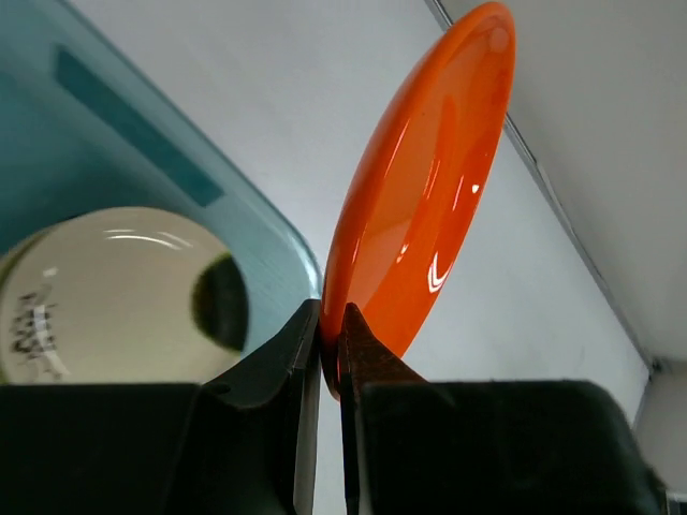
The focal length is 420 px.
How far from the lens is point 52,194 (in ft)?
0.93

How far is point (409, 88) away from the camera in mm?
112

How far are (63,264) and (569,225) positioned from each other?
2.220 feet

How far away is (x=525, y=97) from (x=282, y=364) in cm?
58.1

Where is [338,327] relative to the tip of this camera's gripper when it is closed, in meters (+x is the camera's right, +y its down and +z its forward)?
(0.004, 0.002, -0.032)

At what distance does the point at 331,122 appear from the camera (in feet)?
1.36

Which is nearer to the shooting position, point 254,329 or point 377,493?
point 377,493

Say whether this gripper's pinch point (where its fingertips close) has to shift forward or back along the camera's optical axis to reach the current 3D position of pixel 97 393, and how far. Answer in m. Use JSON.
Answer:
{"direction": "back", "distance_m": 0.116}

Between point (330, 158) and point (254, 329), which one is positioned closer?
point (254, 329)

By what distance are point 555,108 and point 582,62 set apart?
72mm

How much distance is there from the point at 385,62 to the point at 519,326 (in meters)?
0.39

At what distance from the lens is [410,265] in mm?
208

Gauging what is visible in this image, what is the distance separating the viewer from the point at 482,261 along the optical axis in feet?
1.79

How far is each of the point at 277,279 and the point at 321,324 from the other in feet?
0.66

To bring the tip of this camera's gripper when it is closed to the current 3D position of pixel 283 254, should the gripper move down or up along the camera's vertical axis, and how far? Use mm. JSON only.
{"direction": "up", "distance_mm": 23}

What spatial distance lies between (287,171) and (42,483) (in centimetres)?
37.4

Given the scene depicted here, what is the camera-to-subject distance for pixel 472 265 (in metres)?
0.54

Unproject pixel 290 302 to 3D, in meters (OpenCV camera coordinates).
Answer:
(-0.042, 0.029, 0.314)

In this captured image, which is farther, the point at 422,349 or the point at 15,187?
the point at 422,349

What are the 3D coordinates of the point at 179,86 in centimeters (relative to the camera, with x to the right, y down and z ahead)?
(-13.4, -14.2, 33.4)

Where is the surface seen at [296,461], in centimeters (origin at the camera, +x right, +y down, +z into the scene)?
(-0.8, 3.3, 6.9)

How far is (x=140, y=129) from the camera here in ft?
0.88

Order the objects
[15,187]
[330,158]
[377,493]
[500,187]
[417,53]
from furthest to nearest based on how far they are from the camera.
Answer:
[500,187] > [417,53] > [330,158] > [15,187] > [377,493]

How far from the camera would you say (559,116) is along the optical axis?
54.9cm

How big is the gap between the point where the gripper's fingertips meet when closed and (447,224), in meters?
0.10

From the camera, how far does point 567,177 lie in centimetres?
62.2

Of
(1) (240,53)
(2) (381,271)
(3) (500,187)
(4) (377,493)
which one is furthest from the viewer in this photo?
(3) (500,187)
